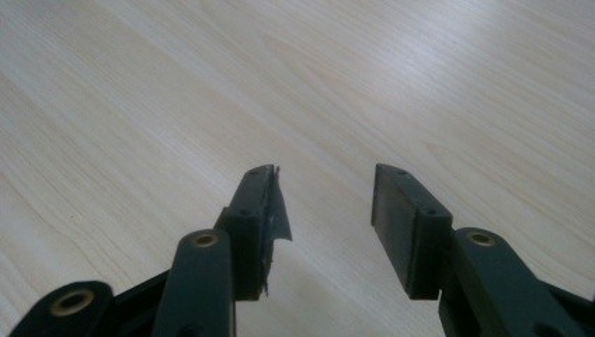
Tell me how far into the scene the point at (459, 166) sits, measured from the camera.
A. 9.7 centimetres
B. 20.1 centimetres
B. 20.1 centimetres
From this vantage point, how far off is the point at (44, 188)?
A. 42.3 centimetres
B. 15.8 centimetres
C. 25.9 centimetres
B. 15.8 centimetres
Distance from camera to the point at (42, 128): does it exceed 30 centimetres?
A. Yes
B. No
B. No
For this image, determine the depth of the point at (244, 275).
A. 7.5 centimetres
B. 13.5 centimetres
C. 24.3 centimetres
A. 7.5 centimetres
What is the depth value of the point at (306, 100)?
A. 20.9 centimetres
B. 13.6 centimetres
A. 20.9 centimetres
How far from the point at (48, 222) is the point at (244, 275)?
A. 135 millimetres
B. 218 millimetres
A. 135 millimetres
